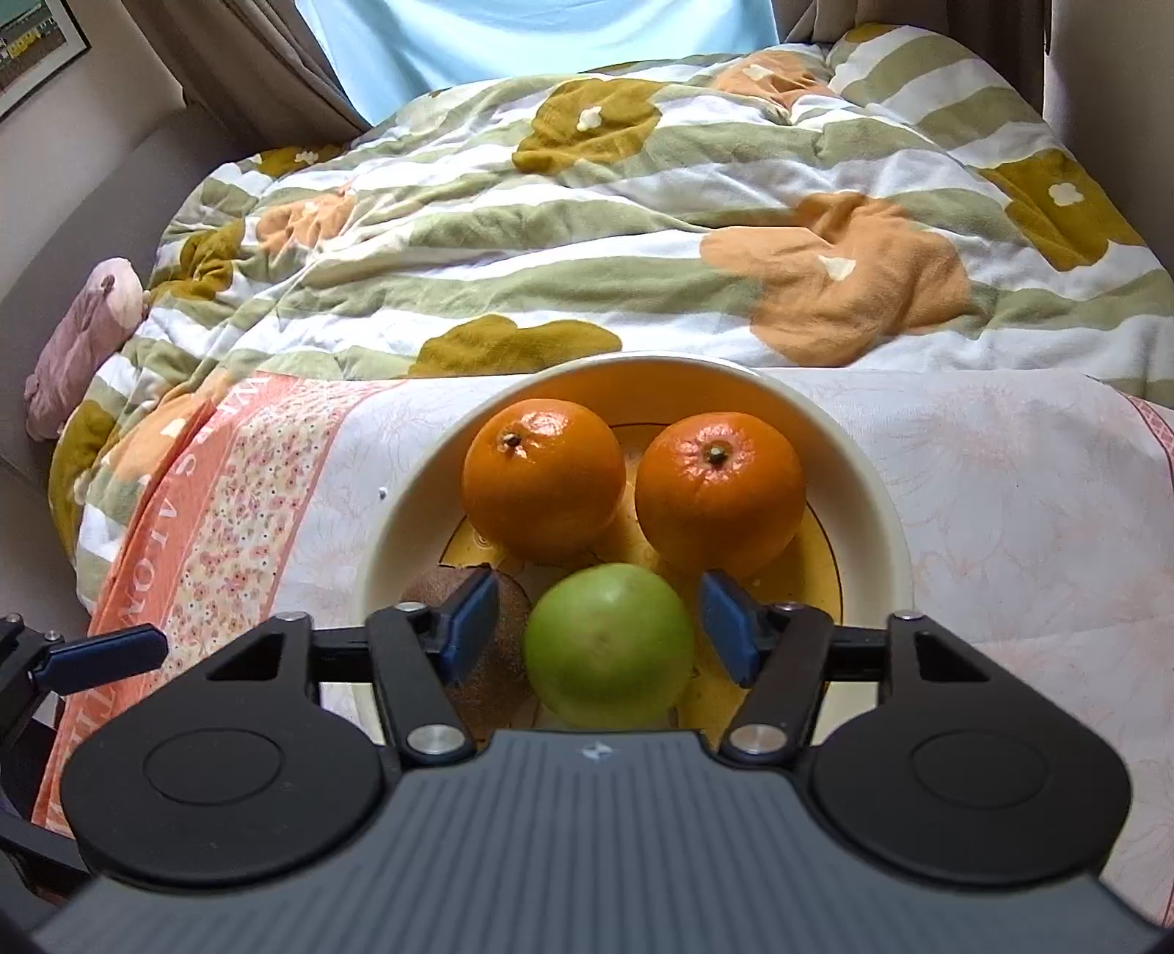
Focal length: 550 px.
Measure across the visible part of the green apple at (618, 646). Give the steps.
Physical span ≈ 4.5 cm
Edge pixels: (522, 646), (695, 646)
Apparent span = 695 - 522 = 173 px
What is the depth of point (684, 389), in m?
0.22
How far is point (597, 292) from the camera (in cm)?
56.1
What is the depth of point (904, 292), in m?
0.45
